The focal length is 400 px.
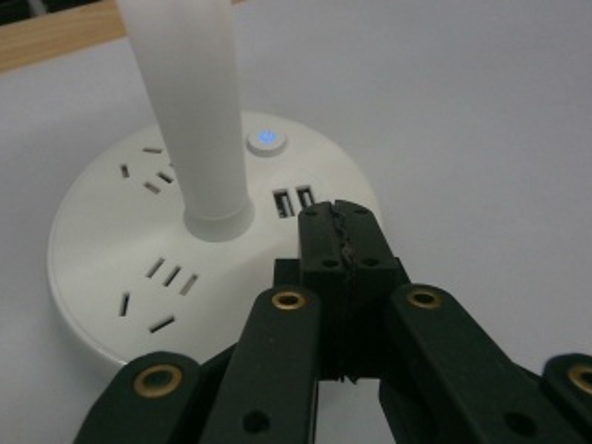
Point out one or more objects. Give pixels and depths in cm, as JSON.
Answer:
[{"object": "USB ports", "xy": [285, 202], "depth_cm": 14.6}, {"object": "blue-lit button", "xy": [265, 139], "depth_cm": 16.1}]

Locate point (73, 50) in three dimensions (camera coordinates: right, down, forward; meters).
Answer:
(-0.147, -0.113, 0.263)

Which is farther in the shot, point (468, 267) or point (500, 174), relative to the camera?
point (500, 174)

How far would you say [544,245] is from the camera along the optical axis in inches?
6.88

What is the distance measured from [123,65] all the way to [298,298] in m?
0.226

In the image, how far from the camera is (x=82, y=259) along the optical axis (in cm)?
12.9

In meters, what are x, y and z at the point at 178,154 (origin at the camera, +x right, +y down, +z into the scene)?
(-0.031, -0.018, 0.107)

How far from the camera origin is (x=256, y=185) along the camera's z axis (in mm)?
149

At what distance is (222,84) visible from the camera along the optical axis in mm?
93

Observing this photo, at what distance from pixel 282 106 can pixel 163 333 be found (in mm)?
147

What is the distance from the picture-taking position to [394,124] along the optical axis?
217 mm

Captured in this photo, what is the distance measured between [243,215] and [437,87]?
0.539 feet

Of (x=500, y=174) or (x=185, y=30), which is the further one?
(x=500, y=174)

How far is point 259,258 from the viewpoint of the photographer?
132 mm

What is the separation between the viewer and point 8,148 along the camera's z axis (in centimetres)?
19.7

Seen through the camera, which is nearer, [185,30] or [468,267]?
[185,30]

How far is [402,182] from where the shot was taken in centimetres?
19.3

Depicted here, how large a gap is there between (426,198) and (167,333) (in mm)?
129
